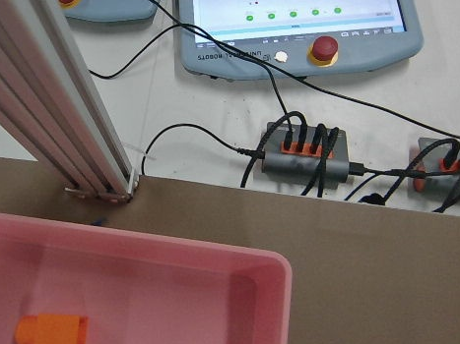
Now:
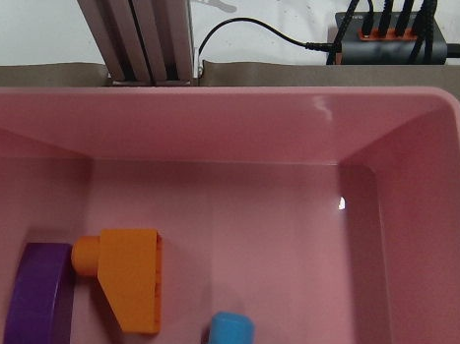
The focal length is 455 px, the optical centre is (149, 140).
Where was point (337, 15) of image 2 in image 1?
[268, 124]
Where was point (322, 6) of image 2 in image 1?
[260, 111]
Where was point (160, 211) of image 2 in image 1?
[90, 296]
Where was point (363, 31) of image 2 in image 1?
[285, 145]
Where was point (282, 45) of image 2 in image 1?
[219, 146]
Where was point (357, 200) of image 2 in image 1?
[240, 304]
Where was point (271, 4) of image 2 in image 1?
[218, 104]
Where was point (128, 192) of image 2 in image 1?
[68, 277]
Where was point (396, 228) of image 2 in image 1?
[260, 334]
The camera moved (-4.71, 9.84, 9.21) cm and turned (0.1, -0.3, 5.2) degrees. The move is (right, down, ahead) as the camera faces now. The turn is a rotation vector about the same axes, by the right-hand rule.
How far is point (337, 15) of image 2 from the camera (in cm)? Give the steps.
Match in image 1: (268, 124)
Lens distortion: small
With the camera's turn undone = (268, 124) rotated by (-0.1, 0.3, -5.2) degrees = (269, 114)
Disparity in y = 114 − 15 = 99 px
Pixels from centre = 114 − 140 = -26 px
Depth = (focal length × move down − pixels from centre × move ahead) / disparity = (455 × 9.84 − (-26) × 9.21) / 99 = (4477.2 − (-239.46)) / 99 = 4716.66 / 99 = 47.6 cm
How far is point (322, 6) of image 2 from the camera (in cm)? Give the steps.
Match in image 1: (260, 111)
Lens distortion: small
With the camera's turn undone = (260, 111) rotated by (-0.1, 0.3, -5.2) degrees = (259, 102)
Disparity in y = 102 − 6 = 96 px
Pixels from centre = 102 − 140 = -38 px
Depth = (focal length × move down − pixels from centre × move ahead) / disparity = (455 × 9.84 − (-38) × 9.21) / 96 = (4477.2 − (-349.98)) / 96 = 4827.18 / 96 = 50.3 cm
